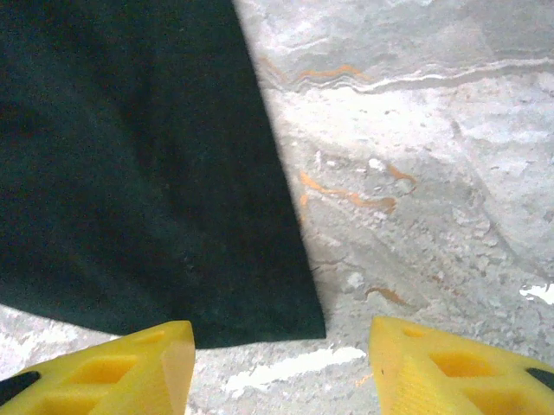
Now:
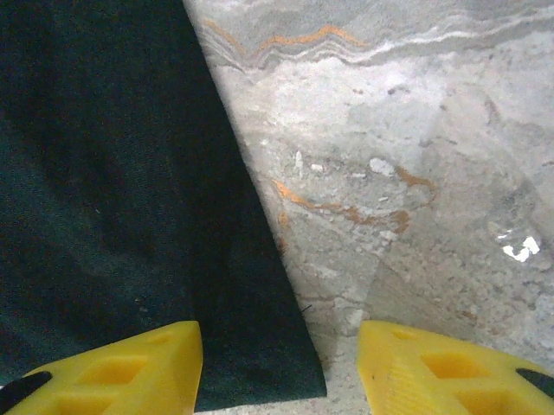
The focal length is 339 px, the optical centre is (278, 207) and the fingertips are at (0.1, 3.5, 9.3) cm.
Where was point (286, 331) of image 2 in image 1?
[298, 286]
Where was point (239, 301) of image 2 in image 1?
[265, 260]
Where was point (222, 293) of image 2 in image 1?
[253, 254]
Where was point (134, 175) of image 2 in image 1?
[198, 161]
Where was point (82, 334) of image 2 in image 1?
[142, 280]
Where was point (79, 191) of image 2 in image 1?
[157, 170]
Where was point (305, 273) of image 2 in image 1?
[316, 242]
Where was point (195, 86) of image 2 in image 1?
[249, 100]
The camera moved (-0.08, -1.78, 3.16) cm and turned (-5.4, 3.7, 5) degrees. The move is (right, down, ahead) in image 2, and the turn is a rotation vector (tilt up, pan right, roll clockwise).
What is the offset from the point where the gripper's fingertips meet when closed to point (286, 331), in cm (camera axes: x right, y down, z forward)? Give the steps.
Same point in image 1: (298, 286)
Lens distortion: small
Corrected for the turn = (298, 286) rotated by (5.4, -3.7, -5) degrees = (281, 252)
Disparity in y = 252 - 331 = -79 px
Pixels from centre = 252 - 207 = 45 px
Depth = (focal length × move down - pixels from centre × move ahead) / disparity = (339 × (-1.78) - 45 × 3.16) / (-79) = (-603.42 - 142.2) / (-79) = -745.62 / (-79) = 9.4 cm
Right of the camera = (x - centre x) × depth / focal length = (286 - 278) × 9.4 / 339 = 0.2 cm
Down from the camera = (y - centre y) × depth / focal length = (331 - 207) × 9.4 / 339 = 3.4 cm
Offset = (right, down, depth) - fingertips = (0.2, 3.4, 9.4) - (0.1, 3.5, 9.3) = (0.1, -0.1, 0.1) cm
Is that point where the fingertips would close? yes
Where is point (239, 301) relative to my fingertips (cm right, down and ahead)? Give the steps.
Same point in image 1: (265, 260)
Lens distortion: small
Corrected for the turn = (265, 260) rotated by (5.4, -3.7, -5) degrees = (247, 230)
Disparity in y = 230 - 301 = -71 px
Pixels from centre = 230 - 207 = 23 px
Depth = (focal length × move down - pixels from centre × move ahead) / disparity = (339 × (-1.78) - 23 × 3.16) / (-71) = (-603.42 - 72.68) / (-71) = -676.1 / (-71) = 9.5 cm
Right of the camera = (x - centre x) × depth / focal length = (239 - 278) × 9.5 / 339 = -1.1 cm
Down from the camera = (y - centre y) × depth / focal length = (301 - 207) × 9.5 / 339 = 2.6 cm
Offset = (right, down, depth) - fingertips = (-1.1, 2.6, 9.5) - (0.1, 3.5, 9.3) = (-1.2, -0.9, 0.2) cm
Is that point where the fingertips would close? maybe
